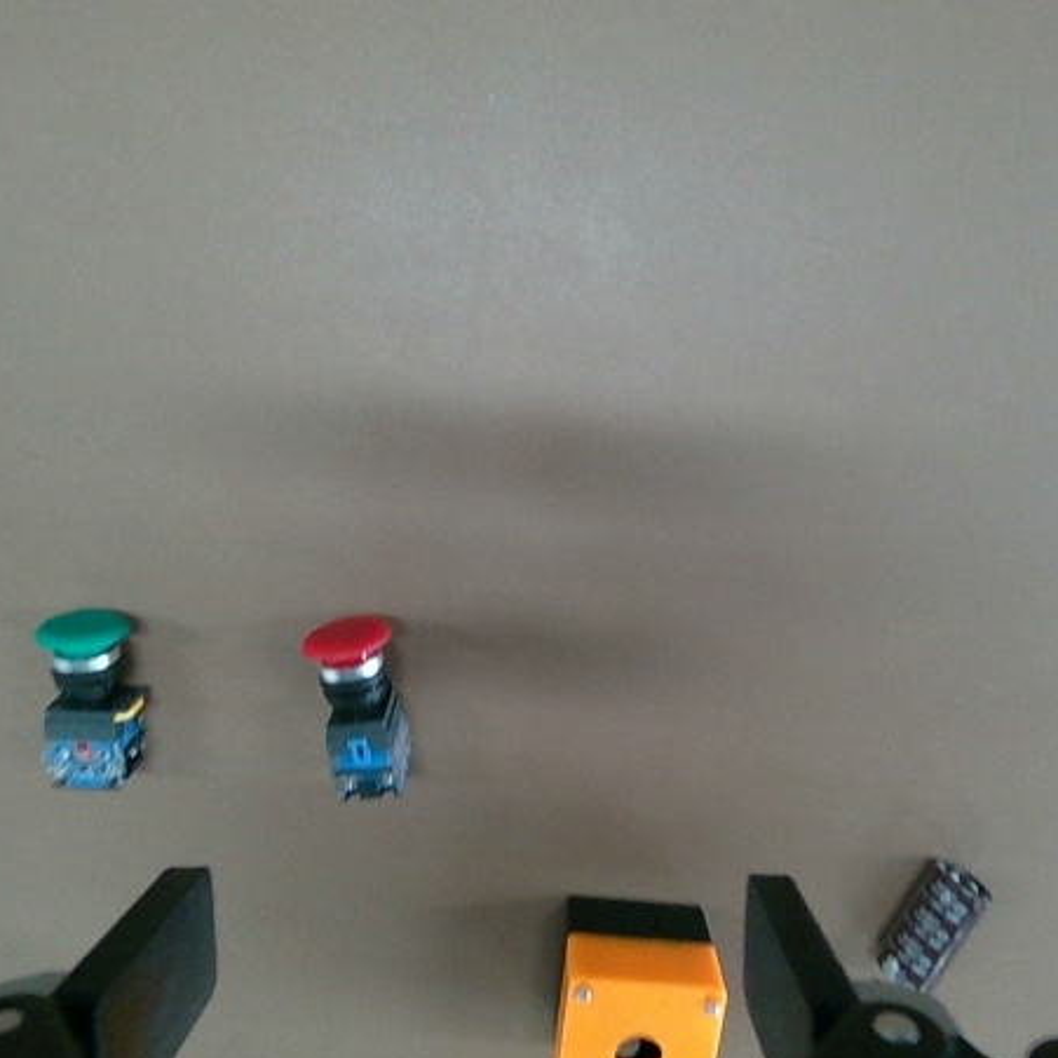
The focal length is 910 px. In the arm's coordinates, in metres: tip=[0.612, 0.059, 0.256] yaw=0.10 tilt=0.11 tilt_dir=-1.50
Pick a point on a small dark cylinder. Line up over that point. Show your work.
Small dark cylinder: at (934, 920)
Where the gripper would land: (520, 569)
Offset right in the image ≈ 0.202 m
Offset up in the image ≈ -0.176 m
Image right, in the arm's axes = (cos(yaw), sin(yaw)) = (cos(0.10), sin(0.10)) = (0.995, 0.100)
Image up, in the arm's axes = (-sin(yaw), cos(yaw)) = (-0.100, 0.995)
Move = offset right × image right + offset up × image up = 0.202 × (0.995, 0.100) + (-0.176) × (-0.100, 0.995) = (0.219, -0.155) m
Target = tip + move = (0.612, 0.059) + (0.219, -0.155) = (0.831, -0.096) m
Distance to move = √(0.219² + (-0.155)²) = 0.268 m
Already lined up (within 0.02 m)? 0.268 ≥ 0.02, so no
